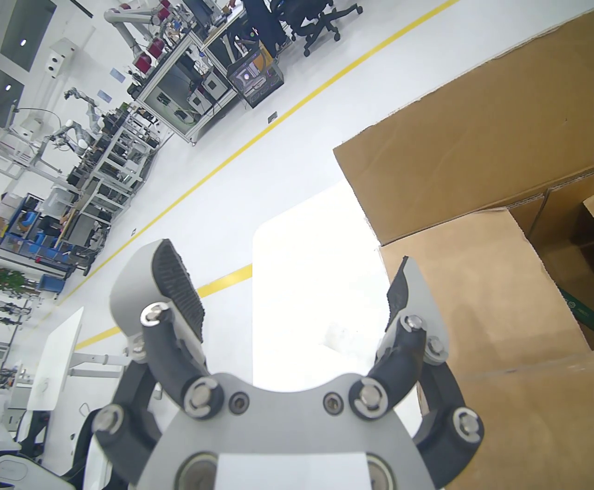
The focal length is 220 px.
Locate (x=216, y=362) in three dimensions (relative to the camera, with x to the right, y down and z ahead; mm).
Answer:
(-460, 718, 1361)

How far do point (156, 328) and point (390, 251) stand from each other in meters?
0.232

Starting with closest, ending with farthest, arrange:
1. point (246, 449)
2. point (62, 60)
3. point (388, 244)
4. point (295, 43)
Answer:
point (246, 449) → point (388, 244) → point (295, 43) → point (62, 60)

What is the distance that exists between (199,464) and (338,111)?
1.950 m

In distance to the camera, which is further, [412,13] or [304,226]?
[412,13]

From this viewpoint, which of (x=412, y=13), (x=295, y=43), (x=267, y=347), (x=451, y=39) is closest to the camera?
(x=267, y=347)

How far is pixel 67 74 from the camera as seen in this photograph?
422.7 centimetres

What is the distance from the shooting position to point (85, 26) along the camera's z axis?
4.085 meters

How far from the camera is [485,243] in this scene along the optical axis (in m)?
0.193

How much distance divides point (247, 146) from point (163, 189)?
5.995ft

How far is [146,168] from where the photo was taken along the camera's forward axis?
4.382 meters

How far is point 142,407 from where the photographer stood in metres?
0.072

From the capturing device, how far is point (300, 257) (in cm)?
51.9

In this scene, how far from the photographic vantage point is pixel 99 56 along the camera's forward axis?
4.326 meters

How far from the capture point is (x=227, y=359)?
51.83 inches

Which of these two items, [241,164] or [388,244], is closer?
[388,244]

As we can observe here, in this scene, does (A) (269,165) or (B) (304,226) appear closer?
(B) (304,226)

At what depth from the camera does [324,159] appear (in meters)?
1.516

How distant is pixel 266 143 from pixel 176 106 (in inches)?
71.97

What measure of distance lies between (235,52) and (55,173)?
4.820 metres

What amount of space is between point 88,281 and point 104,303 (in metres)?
1.484

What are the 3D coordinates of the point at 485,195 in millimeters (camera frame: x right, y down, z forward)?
(185, -50, 200)

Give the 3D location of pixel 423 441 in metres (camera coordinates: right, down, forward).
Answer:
(0.043, 0.062, 0.066)
